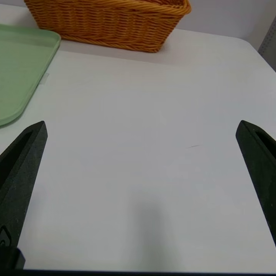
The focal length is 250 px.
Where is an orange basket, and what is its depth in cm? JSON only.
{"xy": [109, 19], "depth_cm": 41.3}
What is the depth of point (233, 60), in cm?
48.3
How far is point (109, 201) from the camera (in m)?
0.214
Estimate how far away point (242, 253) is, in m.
0.193
